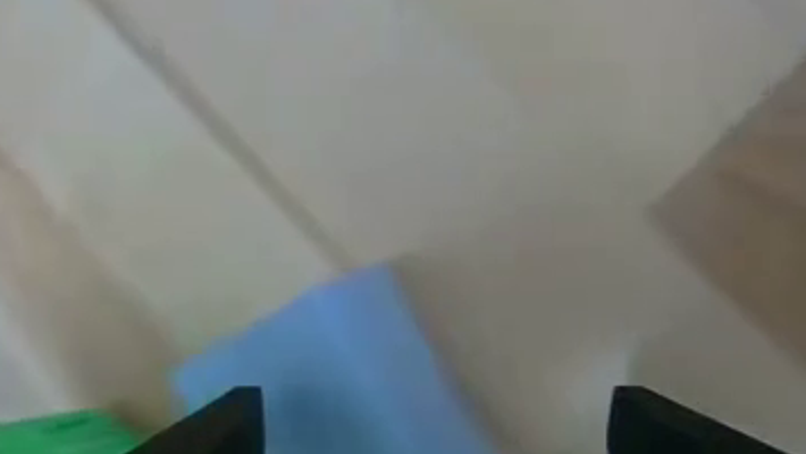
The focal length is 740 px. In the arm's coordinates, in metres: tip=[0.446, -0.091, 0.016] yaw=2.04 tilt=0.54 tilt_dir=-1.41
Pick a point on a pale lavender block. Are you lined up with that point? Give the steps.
Pale lavender block: at (350, 423)
Going straight down, the gripper lands at: (491, 386)
Offset right in the image ≈ -0.019 m
Offset up in the image ≈ -0.005 m
Image right, in the arm's axes = (cos(yaw), sin(yaw)) = (cos(2.04), sin(2.04)) = (-0.452, 0.892)
Image up, in the arm's axes = (-sin(yaw), cos(yaw)) = (-0.892, -0.452)
Move = offset right × image right + offset up × image up = -0.019 × (-0.452, 0.892) + (-0.005) × (-0.892, -0.452) = (0.013, -0.015) m
New position = tip + move = (0.446, -0.091) + (0.013, -0.015) = (0.459, -0.106) m
Length of the move = √(0.013² + (-0.015)²) = 0.01985 m
Lined up (within 0.02 m)? 0.01985 < 0.02, so yes
